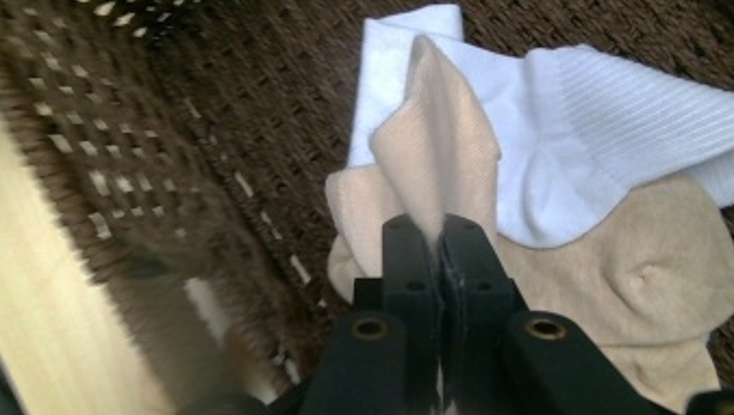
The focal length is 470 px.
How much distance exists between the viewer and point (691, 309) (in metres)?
0.17

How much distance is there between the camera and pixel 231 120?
25.1cm

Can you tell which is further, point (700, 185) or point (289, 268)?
point (289, 268)

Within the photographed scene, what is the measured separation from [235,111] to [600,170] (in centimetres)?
17.8

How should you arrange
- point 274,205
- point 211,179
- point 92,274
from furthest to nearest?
point 274,205 > point 211,179 > point 92,274

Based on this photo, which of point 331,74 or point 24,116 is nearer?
point 24,116

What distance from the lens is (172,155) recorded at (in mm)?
198

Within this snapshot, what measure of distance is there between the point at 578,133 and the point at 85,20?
0.722 ft

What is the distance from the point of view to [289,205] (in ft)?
0.78

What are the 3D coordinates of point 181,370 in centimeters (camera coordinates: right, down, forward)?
(-5.1, 4.5, 13.1)

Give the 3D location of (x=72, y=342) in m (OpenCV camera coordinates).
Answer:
(-0.162, 0.074, 0.262)

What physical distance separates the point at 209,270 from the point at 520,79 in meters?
0.16

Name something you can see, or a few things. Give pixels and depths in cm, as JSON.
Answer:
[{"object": "white sock", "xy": [622, 127], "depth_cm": 18.9}]

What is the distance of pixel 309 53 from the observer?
9.73 inches

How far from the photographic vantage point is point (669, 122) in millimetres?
182

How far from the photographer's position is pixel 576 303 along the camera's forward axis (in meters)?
0.18

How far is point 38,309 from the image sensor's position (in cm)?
27.0

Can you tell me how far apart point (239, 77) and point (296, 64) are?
1.22 inches
